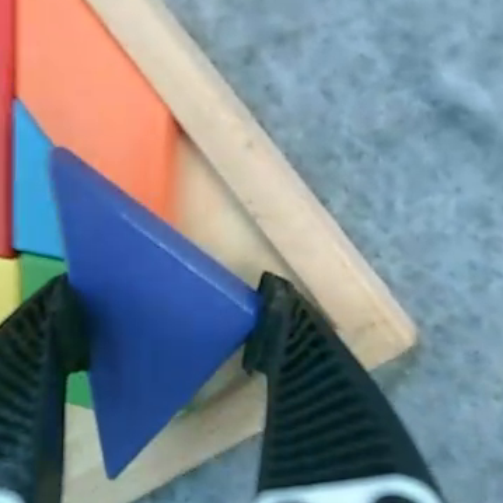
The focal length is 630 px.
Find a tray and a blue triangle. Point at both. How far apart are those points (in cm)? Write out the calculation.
Tray: pixel (283, 216), depth ~ 12.0 cm
Blue triangle: pixel (136, 265), depth ~ 11.5 cm
Offset across the image ~ 2.9 cm
Depth offset = 12.0 - 11.5 = 0.5 cm
Total distance = sqrt(offset across the image**2 + depth offset**2) = sqrt(2.9**2 + 0.5**2) = 2.9 cm
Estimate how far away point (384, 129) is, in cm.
11.8
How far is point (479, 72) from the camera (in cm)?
11.0
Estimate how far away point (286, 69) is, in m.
0.123
